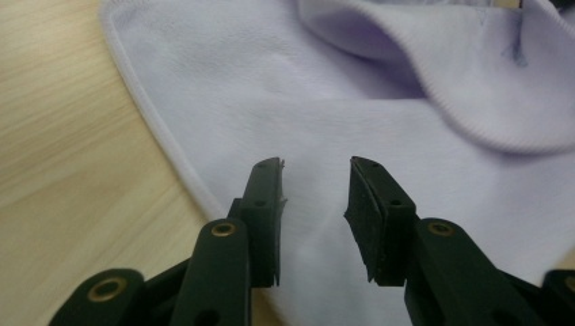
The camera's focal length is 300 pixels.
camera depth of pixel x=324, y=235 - 132 millimetres
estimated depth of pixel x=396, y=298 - 122 millimetres
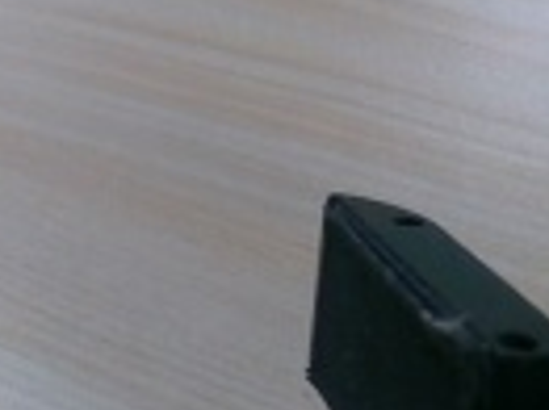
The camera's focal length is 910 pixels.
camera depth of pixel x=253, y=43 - 209 millimetres
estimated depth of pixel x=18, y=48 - 201 millimetres
